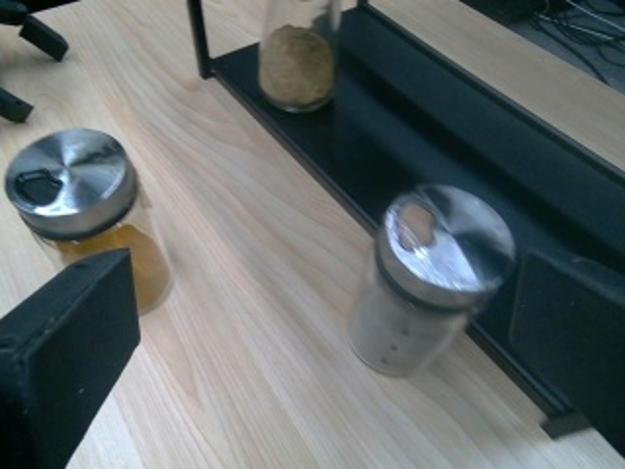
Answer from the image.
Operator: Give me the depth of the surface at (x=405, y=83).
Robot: 15.8 inches
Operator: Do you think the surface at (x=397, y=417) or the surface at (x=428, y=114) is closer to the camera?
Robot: the surface at (x=397, y=417)
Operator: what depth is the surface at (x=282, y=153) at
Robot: 13.5 inches
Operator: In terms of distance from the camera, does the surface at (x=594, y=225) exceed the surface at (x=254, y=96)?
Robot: nope
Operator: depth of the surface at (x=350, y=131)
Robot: 13.9 inches
